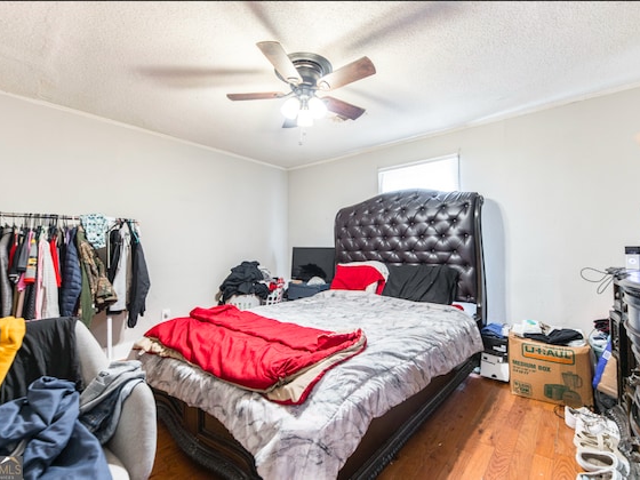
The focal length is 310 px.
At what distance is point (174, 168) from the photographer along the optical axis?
343 centimetres

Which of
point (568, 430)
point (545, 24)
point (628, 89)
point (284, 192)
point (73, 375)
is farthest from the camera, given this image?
point (284, 192)

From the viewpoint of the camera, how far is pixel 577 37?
5.57 ft

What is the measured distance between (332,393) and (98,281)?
7.87ft

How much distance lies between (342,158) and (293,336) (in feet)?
9.73

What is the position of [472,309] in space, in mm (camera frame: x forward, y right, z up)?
(2792, 1376, -626)

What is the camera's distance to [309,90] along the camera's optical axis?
1.97 m

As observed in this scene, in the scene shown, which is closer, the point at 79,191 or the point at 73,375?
the point at 73,375

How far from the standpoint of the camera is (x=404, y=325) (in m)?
2.00

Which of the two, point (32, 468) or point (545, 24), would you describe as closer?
point (32, 468)

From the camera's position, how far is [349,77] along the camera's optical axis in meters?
1.74

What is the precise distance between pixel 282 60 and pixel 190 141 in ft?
7.71

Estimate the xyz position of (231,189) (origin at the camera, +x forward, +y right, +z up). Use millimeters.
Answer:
(3998, -1162, 664)

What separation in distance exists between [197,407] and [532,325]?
8.09ft

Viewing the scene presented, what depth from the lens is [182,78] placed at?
213cm

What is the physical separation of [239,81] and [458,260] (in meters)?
2.33

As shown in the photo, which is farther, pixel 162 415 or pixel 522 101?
pixel 522 101

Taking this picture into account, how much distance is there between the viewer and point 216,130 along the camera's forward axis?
3.18 metres

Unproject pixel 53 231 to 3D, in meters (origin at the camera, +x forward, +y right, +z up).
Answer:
(2.46, -2.16, 0.07)

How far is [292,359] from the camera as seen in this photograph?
1.26 m

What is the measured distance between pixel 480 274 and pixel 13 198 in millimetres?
3914

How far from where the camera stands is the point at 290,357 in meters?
1.33

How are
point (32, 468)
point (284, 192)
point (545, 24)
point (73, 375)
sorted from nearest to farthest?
1. point (32, 468)
2. point (73, 375)
3. point (545, 24)
4. point (284, 192)
